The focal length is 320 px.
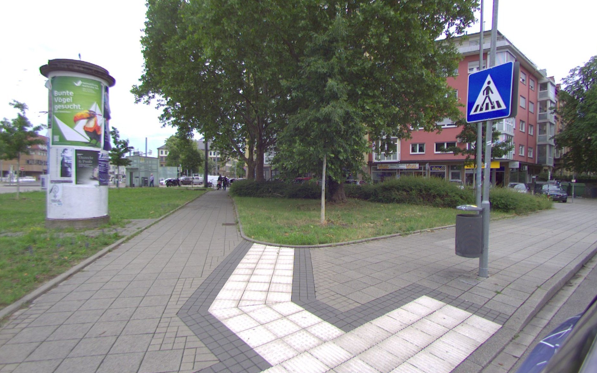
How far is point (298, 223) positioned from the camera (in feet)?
31.2

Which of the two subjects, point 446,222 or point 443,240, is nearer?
point 443,240

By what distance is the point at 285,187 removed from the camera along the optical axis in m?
22.7

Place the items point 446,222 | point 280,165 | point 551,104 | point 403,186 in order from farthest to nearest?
point 551,104 > point 403,186 > point 280,165 > point 446,222

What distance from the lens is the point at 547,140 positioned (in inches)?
1679

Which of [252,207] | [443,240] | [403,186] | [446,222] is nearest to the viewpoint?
[443,240]

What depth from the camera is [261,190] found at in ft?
75.8

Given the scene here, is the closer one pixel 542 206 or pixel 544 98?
pixel 542 206

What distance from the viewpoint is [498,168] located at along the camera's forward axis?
36.9 metres

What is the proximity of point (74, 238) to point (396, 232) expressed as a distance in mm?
7481

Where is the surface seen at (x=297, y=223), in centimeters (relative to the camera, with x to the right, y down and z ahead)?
(-4, 106, 953)

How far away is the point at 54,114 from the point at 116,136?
25.1 meters

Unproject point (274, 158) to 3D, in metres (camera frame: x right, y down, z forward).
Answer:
(-1.18, -1.35, 16.09)

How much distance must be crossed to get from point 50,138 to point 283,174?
9.12 meters

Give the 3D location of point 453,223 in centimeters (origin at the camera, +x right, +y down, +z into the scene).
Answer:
(505, 118, 1042)

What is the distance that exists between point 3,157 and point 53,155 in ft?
49.5

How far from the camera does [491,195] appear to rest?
15.9m

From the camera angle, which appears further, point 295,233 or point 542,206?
point 542,206

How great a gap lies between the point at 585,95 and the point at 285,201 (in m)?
41.2

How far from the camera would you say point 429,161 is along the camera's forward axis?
37.7 m

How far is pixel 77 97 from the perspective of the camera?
7.92 metres

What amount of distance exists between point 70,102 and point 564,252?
38.9ft

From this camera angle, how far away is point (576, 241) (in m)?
8.16
